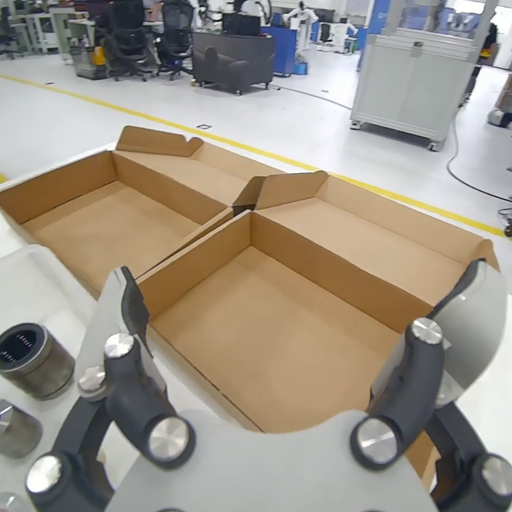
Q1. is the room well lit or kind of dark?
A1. it's well lit, with bright light across the pale floor.

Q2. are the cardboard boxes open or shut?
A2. they're both open.

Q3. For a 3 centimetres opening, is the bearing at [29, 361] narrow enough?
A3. no

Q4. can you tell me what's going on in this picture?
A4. a two-fingered gripper is held over a pair of cardboard boxes on a white table, with some metal cylinders to the left and a workshop-like room with office chairs and equipment behind.

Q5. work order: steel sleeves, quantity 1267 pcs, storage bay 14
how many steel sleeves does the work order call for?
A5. it calls for 1267 pcs.

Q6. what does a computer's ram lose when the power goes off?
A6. it loses the data it was holding, since ordinary ram is volatile.

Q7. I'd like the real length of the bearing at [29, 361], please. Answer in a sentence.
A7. End to end, the bearing at [29, 361] spans about 8.1 centimetres.

